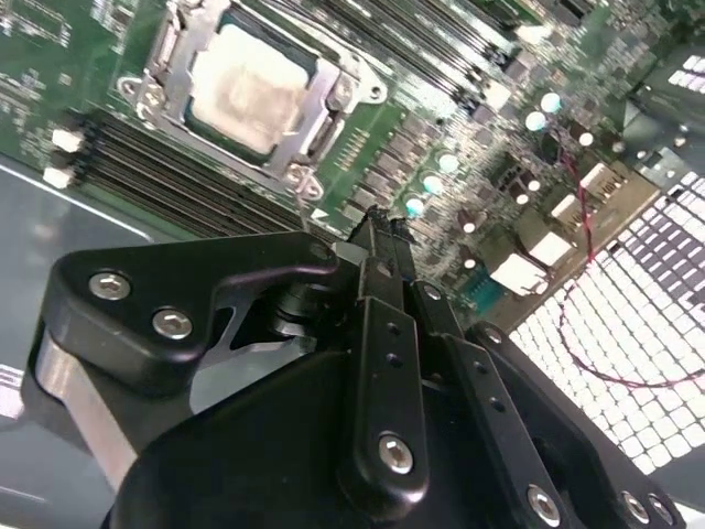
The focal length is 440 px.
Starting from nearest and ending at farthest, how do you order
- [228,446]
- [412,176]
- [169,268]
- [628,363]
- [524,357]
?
[228,446] → [169,268] → [524,357] → [628,363] → [412,176]

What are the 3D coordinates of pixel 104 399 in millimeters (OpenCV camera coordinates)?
(-37, 20, 64)

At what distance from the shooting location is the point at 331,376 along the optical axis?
82mm

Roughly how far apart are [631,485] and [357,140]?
165mm

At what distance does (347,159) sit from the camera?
209mm

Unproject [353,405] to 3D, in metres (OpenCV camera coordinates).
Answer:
(0.000, 0.023, 0.070)

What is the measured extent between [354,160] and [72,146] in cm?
12.5

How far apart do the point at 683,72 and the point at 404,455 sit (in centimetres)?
19.3

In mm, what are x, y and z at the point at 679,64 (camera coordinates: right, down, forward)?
(133, -80, 174)

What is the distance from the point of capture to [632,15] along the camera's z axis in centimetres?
17.4

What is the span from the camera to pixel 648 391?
14.7 cm

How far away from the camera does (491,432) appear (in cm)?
7.4

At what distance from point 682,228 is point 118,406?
191 millimetres

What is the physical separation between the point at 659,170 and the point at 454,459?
0.169 m

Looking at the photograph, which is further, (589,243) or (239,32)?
(589,243)

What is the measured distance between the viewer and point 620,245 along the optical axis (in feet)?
0.604

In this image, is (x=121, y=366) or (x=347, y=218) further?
(x=347, y=218)

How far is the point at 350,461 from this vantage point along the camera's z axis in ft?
0.198

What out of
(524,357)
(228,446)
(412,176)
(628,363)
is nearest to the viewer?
(228,446)

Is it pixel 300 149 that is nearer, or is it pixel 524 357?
pixel 524 357

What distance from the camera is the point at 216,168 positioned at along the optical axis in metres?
0.213

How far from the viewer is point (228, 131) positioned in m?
0.195

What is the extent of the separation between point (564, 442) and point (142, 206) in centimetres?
21.1
